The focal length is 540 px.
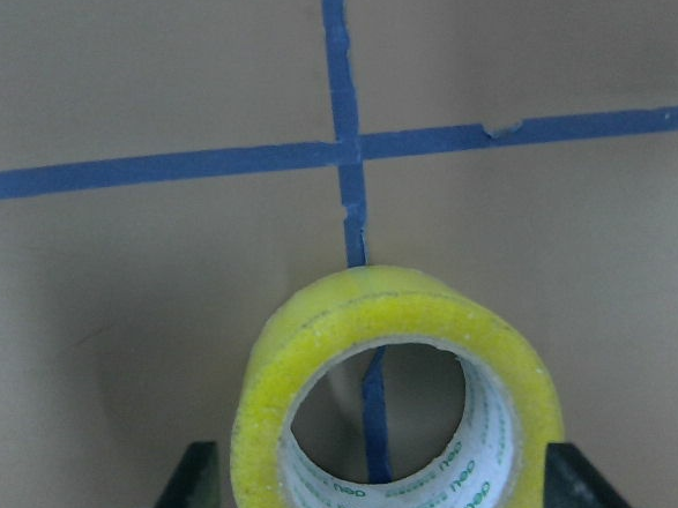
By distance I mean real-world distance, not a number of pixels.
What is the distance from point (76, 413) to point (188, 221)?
90mm

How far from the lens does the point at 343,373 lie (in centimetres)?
22.1

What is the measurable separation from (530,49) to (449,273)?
0.094 m

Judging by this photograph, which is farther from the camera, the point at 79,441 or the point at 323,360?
the point at 79,441

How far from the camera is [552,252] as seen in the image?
0.224 meters

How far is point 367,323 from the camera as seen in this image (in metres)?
0.170

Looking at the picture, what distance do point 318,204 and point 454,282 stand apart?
65 millimetres

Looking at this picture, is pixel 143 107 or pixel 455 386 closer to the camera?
pixel 143 107

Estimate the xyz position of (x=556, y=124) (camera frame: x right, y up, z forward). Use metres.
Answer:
(0.087, 0.052, 0.217)

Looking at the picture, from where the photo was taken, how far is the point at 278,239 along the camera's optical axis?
0.212m

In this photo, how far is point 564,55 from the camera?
214 mm

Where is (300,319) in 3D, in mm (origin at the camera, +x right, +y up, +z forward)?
(-13, -22, 176)

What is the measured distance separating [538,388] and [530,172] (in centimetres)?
8.8

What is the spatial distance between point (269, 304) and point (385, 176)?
0.226ft

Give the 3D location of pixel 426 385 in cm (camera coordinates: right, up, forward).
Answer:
(3.7, -5.6, 22.6)

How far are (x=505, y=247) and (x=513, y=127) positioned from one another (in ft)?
0.159

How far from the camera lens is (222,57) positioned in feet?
0.659

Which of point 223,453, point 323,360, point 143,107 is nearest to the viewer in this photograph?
point 323,360

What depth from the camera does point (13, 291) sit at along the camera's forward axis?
20.4 cm

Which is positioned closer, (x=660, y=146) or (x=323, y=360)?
(x=323, y=360)

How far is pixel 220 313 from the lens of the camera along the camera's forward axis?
0.699 ft

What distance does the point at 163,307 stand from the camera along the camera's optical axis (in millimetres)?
210

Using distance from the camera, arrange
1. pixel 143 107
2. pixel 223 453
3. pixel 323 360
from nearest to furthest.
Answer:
1. pixel 323 360
2. pixel 143 107
3. pixel 223 453
